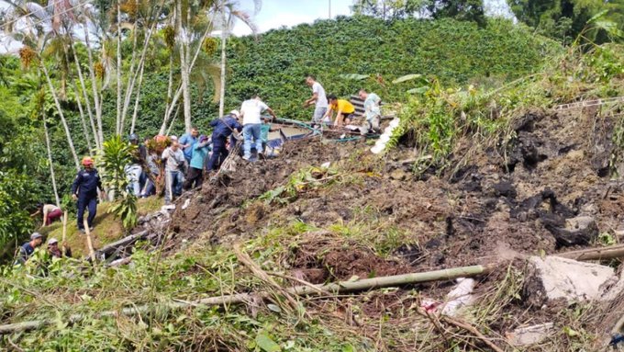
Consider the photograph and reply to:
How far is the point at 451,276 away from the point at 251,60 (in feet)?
92.4

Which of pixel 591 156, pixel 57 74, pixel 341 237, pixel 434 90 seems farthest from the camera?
pixel 57 74

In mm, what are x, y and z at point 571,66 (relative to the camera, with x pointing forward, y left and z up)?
(12305, -4033, 1699)

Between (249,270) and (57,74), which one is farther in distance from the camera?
(57,74)

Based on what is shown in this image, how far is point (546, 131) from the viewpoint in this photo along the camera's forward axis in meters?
11.2

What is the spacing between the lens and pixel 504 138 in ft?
37.2

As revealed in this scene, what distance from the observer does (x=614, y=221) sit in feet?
27.8

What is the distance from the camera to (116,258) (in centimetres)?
1173

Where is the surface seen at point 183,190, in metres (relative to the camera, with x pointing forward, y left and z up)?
(13.92, 2.27, -0.26)

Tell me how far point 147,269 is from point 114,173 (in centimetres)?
681

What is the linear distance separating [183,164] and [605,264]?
8.46 meters

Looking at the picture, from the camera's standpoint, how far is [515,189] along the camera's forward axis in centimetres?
1002

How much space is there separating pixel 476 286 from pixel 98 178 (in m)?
8.38

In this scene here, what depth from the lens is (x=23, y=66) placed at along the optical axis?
2125 centimetres

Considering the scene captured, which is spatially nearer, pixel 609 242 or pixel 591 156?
pixel 609 242

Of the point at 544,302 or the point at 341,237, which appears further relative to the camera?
the point at 341,237

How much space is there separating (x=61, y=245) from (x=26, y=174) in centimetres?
528

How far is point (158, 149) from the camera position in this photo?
48.9ft

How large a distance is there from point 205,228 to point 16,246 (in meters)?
4.90

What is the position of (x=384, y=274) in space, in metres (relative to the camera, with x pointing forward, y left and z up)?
(7.43, -0.69, -0.92)

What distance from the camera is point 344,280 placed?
23.7ft

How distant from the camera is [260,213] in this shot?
10961 mm

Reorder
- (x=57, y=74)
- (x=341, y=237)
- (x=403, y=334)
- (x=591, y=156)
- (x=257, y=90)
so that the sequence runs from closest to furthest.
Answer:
(x=403, y=334), (x=341, y=237), (x=591, y=156), (x=57, y=74), (x=257, y=90)
